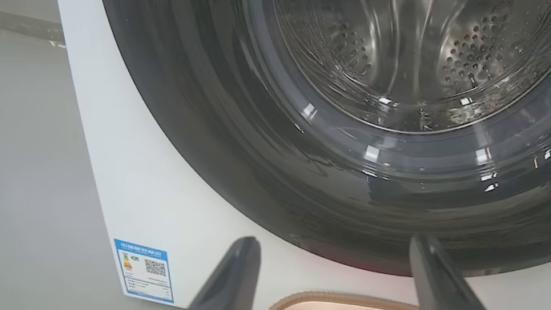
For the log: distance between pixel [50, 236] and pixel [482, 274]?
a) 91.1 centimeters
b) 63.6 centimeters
b
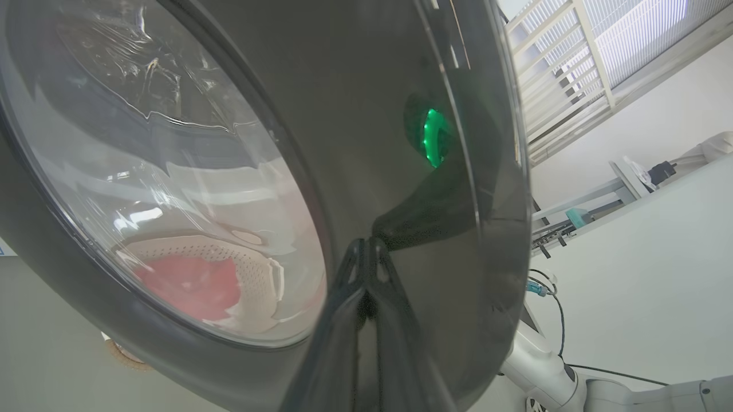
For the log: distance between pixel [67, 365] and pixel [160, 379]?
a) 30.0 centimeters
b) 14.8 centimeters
b
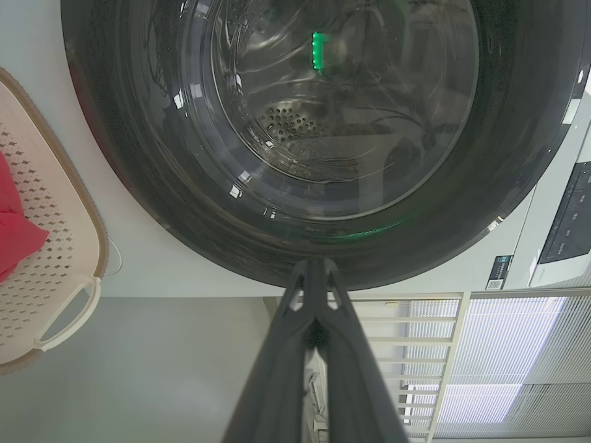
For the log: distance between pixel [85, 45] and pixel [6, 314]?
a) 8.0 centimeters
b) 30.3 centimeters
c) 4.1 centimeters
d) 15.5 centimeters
b
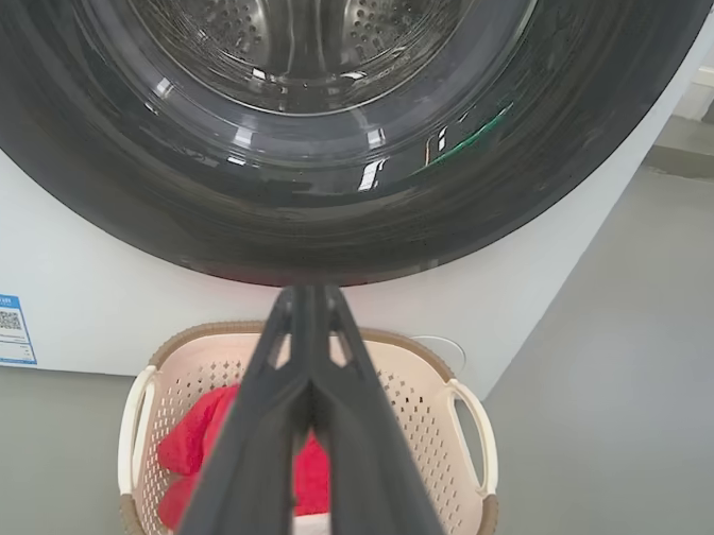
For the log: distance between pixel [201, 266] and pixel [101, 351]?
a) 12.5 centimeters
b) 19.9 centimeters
b
